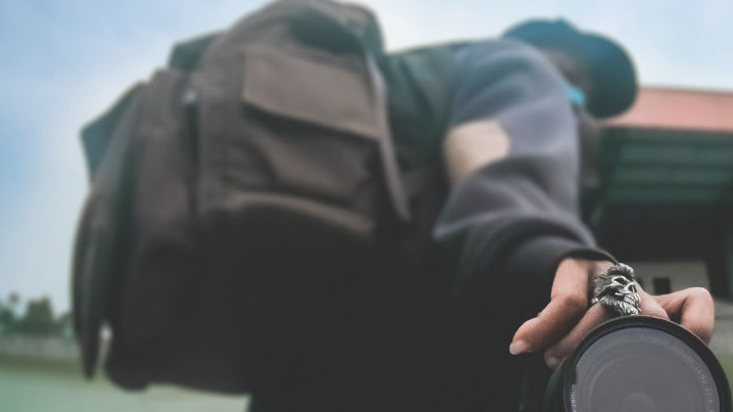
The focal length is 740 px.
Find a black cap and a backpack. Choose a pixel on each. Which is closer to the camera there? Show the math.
Black cap: at (591, 57), depth ≈ 117.8 cm
Backpack: at (233, 195), depth ≈ 78.3 cm
Comparison: 78.3 < 117.8
Closer: backpack
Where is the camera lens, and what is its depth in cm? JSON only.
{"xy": [647, 402], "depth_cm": 34.5}
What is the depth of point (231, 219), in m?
0.779
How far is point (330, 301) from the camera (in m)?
0.855
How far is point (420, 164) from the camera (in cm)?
87.7
